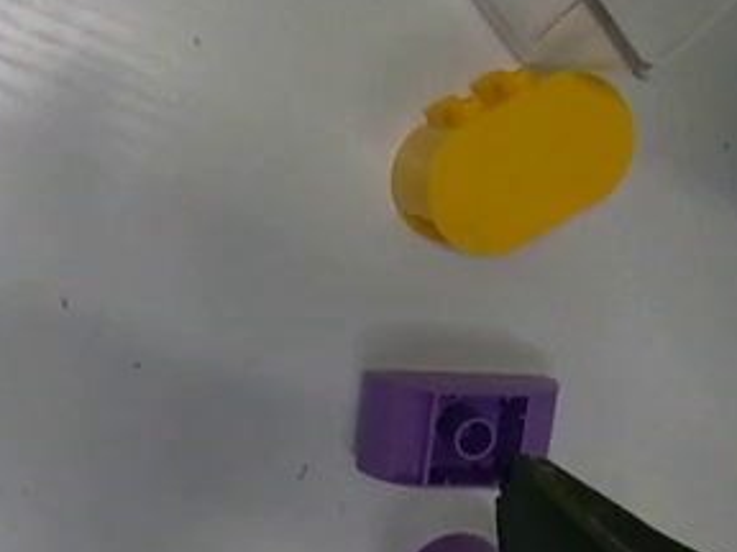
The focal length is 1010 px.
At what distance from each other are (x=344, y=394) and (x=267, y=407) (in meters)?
0.025

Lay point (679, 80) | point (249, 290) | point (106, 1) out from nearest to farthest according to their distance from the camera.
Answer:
point (106, 1)
point (249, 290)
point (679, 80)

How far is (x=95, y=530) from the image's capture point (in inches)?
11.84

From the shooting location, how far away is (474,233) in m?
0.289

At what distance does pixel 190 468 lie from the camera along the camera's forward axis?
307mm

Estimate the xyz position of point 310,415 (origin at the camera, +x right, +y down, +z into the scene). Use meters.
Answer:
(-0.019, 0.044, 0.315)

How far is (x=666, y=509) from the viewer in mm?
359

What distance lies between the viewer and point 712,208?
34.5 centimetres

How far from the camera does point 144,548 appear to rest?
0.306 meters

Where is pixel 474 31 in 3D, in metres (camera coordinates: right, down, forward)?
(0.030, -0.071, 0.312)

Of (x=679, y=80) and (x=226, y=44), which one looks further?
(x=679, y=80)

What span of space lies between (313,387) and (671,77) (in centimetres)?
14.7

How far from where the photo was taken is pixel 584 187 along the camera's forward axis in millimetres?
296

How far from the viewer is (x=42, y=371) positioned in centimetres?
28.8

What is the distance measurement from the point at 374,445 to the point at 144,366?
0.246ft

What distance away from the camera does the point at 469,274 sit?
0.324 m

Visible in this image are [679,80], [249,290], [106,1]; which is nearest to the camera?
[106,1]

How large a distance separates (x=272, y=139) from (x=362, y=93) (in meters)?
0.030

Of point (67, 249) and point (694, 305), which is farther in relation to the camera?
point (694, 305)

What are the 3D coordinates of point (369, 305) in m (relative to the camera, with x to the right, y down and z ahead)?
(0.000, 0.010, 0.315)

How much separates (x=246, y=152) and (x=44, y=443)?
0.106 metres

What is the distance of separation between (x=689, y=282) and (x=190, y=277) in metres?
0.164

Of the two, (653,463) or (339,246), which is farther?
(653,463)
